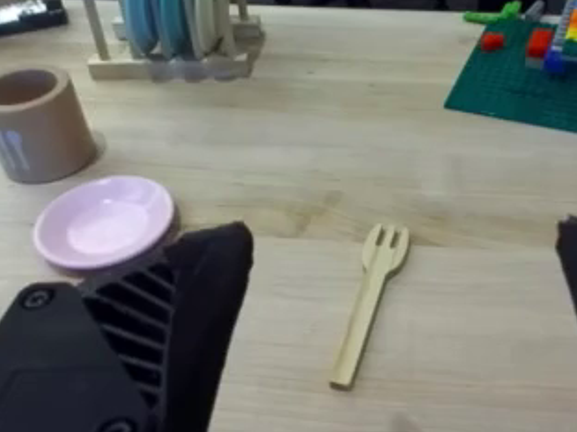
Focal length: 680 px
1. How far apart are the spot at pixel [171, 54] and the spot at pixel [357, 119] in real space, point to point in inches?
6.4 in
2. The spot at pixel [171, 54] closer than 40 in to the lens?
yes
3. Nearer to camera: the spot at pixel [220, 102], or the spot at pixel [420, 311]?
the spot at pixel [420, 311]
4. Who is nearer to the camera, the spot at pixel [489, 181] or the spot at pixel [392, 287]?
the spot at pixel [392, 287]
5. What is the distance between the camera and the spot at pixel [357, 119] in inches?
19.7 in
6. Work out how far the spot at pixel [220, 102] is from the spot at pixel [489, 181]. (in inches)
8.6 in
